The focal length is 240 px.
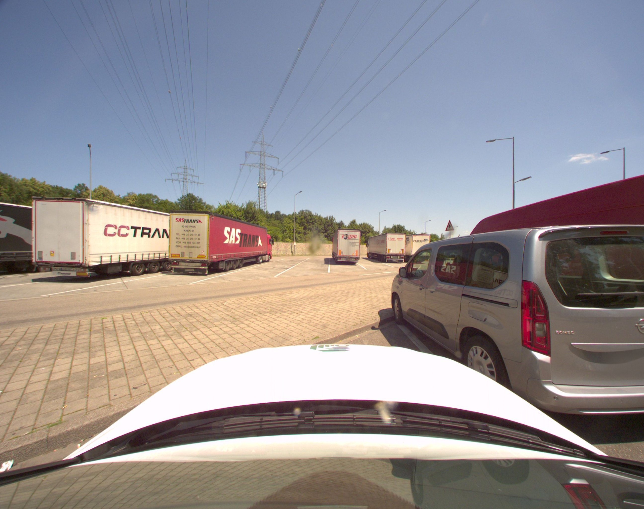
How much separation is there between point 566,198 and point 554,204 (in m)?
0.22

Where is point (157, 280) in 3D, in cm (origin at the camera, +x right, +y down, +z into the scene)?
(-912, 148, 1302)

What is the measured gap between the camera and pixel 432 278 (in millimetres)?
3619

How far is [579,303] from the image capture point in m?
2.03

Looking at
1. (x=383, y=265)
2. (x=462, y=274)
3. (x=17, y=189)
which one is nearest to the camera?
(x=462, y=274)

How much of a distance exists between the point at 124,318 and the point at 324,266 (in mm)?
19848

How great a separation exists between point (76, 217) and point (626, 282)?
1730 cm

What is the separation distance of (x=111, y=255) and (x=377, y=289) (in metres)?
13.9

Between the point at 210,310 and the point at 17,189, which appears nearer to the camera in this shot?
the point at 210,310

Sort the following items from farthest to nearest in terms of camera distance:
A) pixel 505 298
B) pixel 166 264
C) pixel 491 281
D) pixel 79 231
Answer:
pixel 166 264, pixel 79 231, pixel 491 281, pixel 505 298

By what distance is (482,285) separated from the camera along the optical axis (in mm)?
2595

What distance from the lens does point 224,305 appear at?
6.36 metres

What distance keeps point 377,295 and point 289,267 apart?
15.9m

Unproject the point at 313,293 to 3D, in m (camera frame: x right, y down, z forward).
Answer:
(-0.45, 1.35, 8.10)

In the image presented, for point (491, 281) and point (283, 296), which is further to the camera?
point (283, 296)

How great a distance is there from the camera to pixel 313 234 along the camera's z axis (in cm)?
5691

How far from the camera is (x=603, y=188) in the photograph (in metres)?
3.57

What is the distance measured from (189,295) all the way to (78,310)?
9.22ft

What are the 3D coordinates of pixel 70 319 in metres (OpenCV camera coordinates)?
(-5.78, 1.48, 5.45)

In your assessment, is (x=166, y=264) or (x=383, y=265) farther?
(x=383, y=265)

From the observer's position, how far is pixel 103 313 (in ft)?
19.6

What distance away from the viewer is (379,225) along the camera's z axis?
6867 centimetres

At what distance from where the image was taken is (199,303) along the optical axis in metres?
6.48
